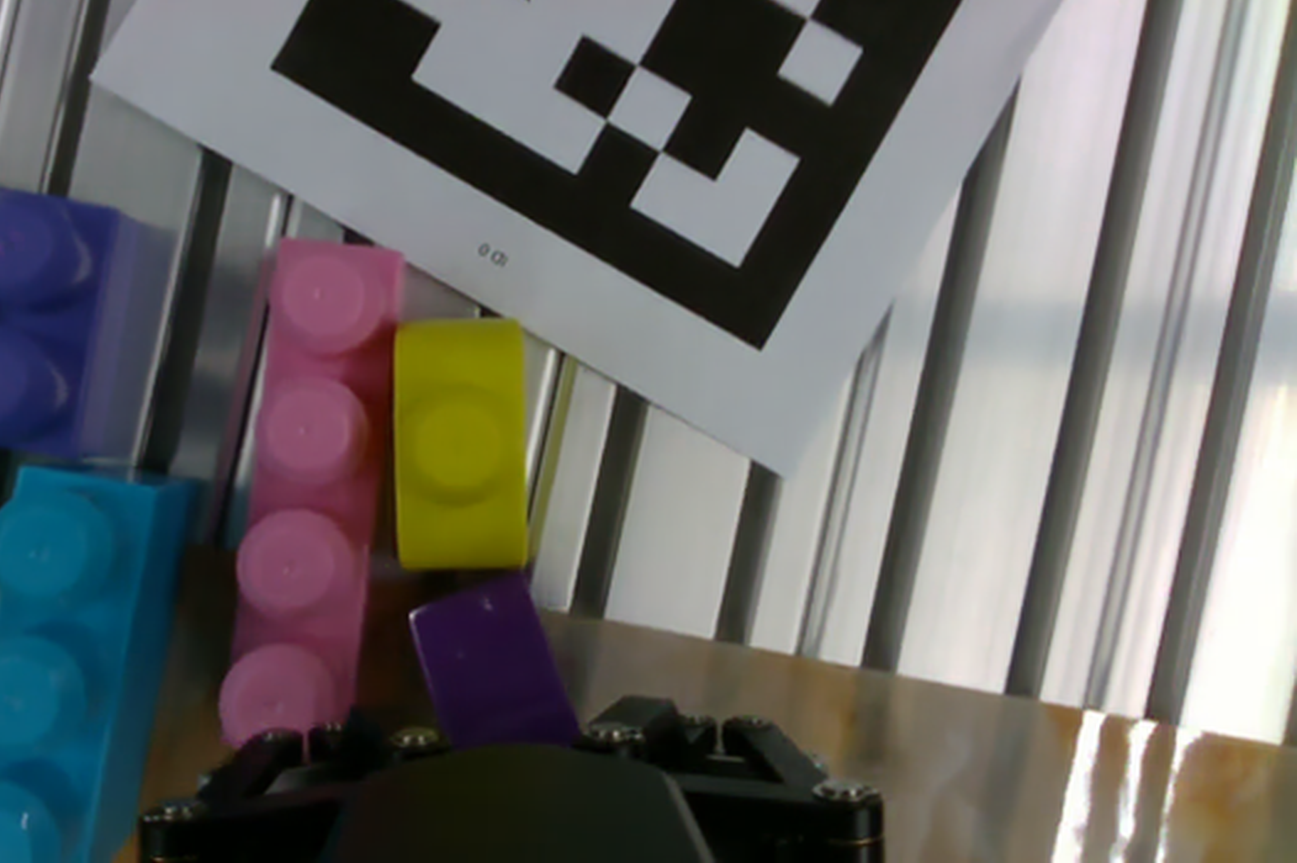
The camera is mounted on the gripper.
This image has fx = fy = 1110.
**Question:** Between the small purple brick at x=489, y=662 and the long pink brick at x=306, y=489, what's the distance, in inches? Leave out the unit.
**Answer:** 2.4

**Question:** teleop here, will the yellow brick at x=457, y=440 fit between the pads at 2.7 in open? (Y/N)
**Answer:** Y.

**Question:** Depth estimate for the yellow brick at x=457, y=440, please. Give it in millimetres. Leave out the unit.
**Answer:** 244

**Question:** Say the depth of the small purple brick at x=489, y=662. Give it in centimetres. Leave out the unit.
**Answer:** 26.5

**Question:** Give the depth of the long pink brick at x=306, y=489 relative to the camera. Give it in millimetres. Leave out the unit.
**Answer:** 265

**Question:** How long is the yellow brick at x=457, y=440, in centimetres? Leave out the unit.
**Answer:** 6.0

